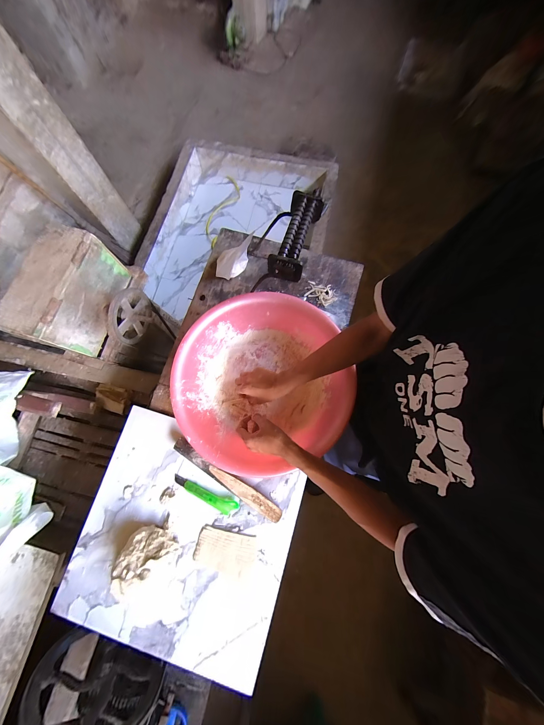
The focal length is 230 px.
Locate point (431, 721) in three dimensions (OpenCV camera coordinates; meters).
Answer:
(0.681, 1.538, 0.989)

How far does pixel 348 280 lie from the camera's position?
71.8cm

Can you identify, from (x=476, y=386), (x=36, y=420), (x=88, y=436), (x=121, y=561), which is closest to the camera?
(x=476, y=386)

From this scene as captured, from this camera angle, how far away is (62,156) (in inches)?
44.58

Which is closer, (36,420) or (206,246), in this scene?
(36,420)

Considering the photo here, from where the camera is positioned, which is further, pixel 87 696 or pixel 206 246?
pixel 206 246

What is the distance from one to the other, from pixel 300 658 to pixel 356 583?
1.731ft

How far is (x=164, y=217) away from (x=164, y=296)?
54.9cm

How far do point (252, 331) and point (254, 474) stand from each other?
1.197ft

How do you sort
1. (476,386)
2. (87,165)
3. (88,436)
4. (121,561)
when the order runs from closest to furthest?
(476,386)
(121,561)
(88,436)
(87,165)

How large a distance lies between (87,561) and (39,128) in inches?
66.53

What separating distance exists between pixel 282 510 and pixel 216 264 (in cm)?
72.0

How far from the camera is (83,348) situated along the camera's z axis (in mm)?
781

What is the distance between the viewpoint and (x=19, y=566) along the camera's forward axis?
744 mm

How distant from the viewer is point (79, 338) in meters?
0.76

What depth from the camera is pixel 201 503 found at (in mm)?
575

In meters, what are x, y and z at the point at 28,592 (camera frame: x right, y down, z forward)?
(-0.766, 0.725, 0.729)

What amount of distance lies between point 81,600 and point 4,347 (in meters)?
0.94

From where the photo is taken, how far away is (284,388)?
1.730 feet

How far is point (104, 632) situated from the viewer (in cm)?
53.1

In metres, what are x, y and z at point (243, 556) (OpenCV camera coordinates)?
(-0.068, 0.458, 0.546)

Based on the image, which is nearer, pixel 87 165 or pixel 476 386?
pixel 476 386

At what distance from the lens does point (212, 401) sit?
61.8 centimetres
